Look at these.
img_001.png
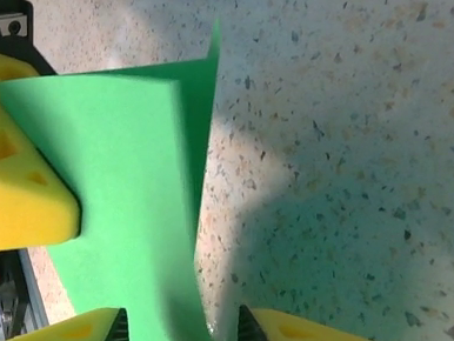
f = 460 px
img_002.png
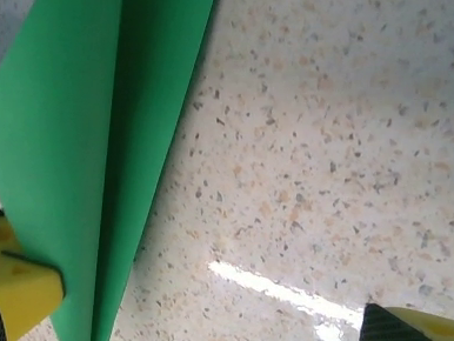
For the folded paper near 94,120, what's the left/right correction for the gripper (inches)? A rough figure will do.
Left by 1 in
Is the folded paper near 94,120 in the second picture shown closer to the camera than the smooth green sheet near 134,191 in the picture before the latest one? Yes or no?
No
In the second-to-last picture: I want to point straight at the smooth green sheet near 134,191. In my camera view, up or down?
Up
